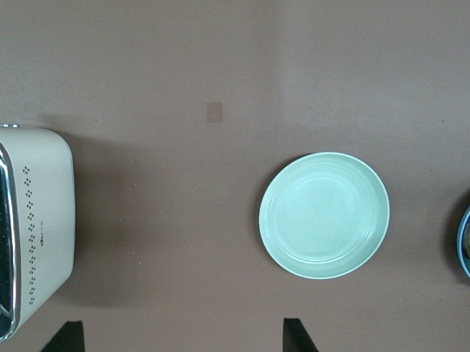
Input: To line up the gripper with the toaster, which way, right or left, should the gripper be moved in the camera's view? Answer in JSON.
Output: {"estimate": "left"}
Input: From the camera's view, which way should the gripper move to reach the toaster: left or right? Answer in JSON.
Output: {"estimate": "left"}
